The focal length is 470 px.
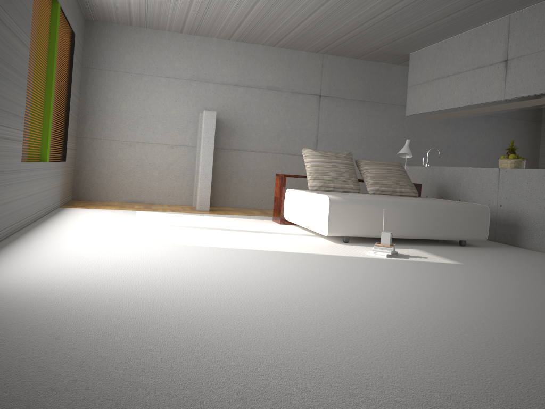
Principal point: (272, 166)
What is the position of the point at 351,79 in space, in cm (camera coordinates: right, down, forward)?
(160, -177, 957)

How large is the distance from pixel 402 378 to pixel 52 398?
4.07ft

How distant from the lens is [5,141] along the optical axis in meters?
3.87

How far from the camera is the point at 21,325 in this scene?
6.84 feet

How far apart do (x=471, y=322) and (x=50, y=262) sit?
9.07 ft

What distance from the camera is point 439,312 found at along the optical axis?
109 inches

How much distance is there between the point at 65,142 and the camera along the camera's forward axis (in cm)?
835

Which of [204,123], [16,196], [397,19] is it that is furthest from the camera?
[204,123]

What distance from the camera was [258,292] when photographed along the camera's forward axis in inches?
115

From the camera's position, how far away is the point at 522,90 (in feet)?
20.3

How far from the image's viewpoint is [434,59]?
8.14m

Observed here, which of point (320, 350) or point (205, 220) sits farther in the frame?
point (205, 220)

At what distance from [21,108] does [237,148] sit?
494cm

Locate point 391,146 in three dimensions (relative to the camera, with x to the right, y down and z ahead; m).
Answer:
(2.50, -0.43, 9.83)

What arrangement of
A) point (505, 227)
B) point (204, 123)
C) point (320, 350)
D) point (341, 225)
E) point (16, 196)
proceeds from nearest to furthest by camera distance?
point (320, 350), point (16, 196), point (341, 225), point (505, 227), point (204, 123)

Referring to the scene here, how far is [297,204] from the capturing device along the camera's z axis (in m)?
6.12

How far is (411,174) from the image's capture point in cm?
859

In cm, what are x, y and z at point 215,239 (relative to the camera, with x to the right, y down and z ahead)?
(-60, 76, 491)

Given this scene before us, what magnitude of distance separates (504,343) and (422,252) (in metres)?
2.79

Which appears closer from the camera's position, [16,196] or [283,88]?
[16,196]

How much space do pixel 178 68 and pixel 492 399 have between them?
7.83m

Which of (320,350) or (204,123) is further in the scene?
(204,123)

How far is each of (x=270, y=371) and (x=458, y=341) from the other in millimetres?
1041
